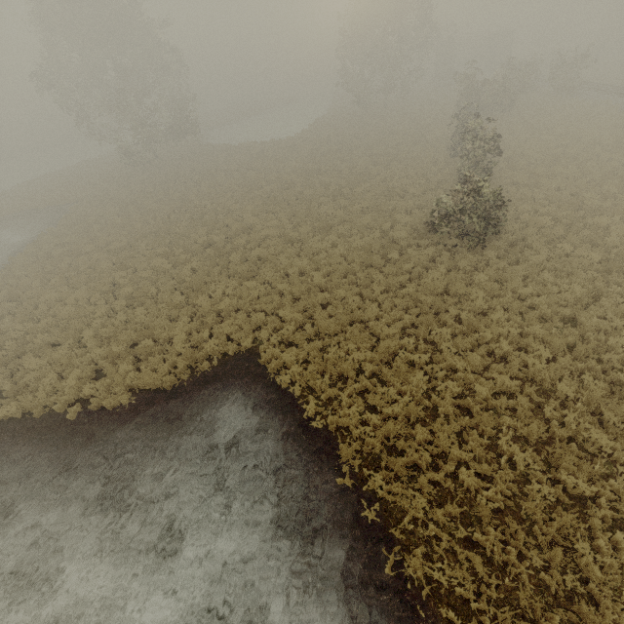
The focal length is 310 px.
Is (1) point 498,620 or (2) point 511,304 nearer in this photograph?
(1) point 498,620

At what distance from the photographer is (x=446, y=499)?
712cm

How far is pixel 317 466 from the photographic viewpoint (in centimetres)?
819

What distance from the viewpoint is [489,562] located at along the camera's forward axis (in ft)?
20.3

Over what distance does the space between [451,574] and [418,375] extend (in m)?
4.81

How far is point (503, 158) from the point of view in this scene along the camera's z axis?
21.7 m

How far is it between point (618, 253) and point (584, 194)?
17.8 feet

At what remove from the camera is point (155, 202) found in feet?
90.1

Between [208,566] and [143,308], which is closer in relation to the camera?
[208,566]

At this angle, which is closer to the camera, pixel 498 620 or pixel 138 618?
pixel 498 620

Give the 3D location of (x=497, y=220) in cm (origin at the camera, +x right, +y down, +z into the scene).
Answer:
(768, -377, 1290)

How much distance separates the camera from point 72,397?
11.0 meters

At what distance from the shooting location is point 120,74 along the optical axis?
3438cm

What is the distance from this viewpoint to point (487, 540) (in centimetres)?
639

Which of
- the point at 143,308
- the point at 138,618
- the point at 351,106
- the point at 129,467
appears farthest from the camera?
the point at 351,106

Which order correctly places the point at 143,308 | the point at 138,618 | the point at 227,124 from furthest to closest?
1. the point at 227,124
2. the point at 143,308
3. the point at 138,618

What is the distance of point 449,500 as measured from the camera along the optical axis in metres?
7.09

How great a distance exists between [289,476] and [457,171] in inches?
739

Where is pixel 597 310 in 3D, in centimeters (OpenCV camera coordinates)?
(938, -5, 1026)
